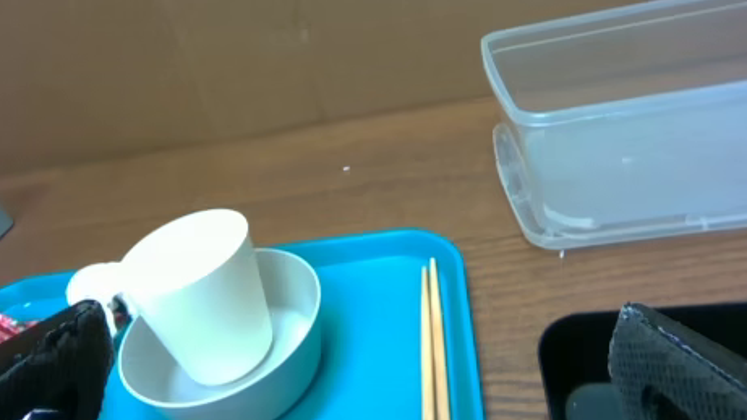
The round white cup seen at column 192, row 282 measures 2.6 inches across.
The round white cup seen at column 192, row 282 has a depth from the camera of 10.7 inches.
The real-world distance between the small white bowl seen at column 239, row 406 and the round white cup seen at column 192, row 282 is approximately 2.6 inches.
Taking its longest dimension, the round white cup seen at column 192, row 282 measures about 4.0 inches.
